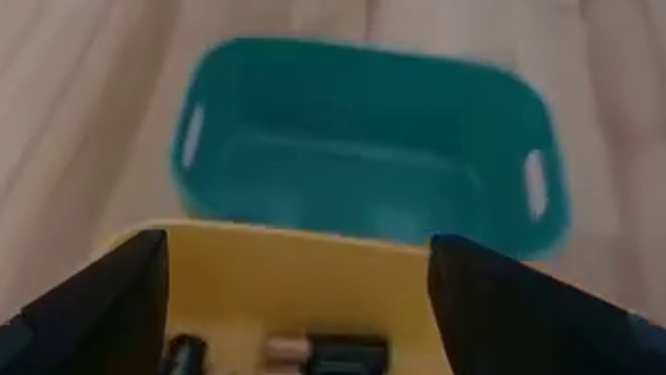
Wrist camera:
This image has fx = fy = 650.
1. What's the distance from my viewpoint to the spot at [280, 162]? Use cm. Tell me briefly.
The depth of the spot at [280, 162] is 32.5 centimetres.
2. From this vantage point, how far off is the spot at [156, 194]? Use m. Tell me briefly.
The distance from the camera to the spot at [156, 194] is 0.307 metres.
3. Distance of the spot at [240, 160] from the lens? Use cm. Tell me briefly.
The estimated depth of the spot at [240, 160] from the camera is 32.1 centimetres.
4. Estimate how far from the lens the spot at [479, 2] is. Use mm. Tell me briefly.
From the lens, the spot at [479, 2] is about 435 millimetres away.
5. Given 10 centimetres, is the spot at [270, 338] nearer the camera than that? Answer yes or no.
No
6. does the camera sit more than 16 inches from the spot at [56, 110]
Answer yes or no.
No
